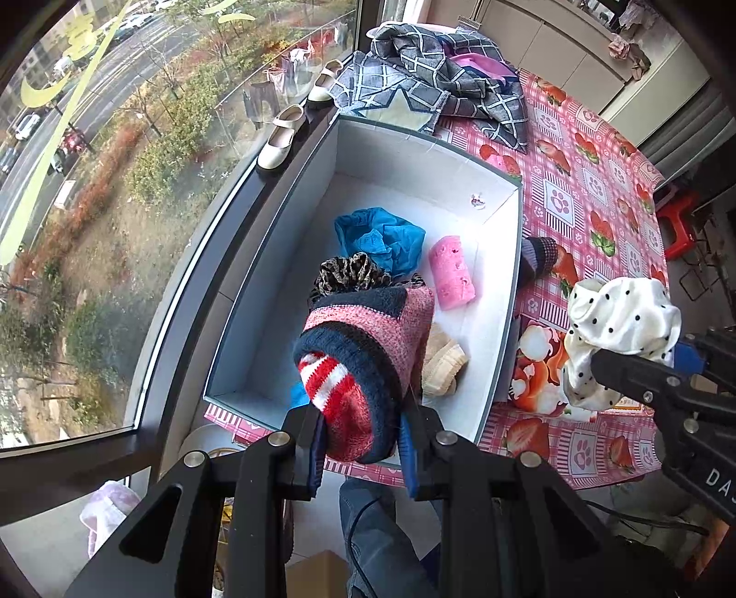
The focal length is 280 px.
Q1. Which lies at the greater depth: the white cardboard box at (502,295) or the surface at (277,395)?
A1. the surface at (277,395)

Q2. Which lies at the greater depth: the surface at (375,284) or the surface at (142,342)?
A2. the surface at (142,342)

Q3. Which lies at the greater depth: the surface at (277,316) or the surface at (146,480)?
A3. the surface at (146,480)

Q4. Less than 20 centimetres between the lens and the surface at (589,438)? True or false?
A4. false

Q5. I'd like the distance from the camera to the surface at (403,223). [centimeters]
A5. around 28.0 centimetres

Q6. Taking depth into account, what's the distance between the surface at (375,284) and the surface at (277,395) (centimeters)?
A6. around 14.8 centimetres

